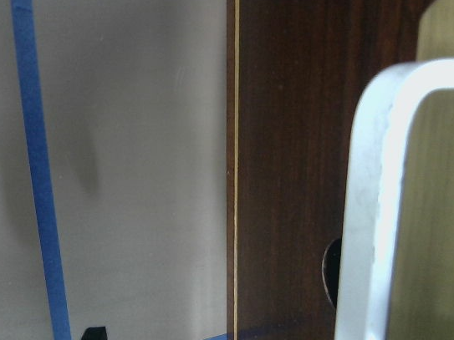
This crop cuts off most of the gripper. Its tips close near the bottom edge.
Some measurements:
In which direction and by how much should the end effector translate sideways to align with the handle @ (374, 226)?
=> About 3.8 centimetres right.
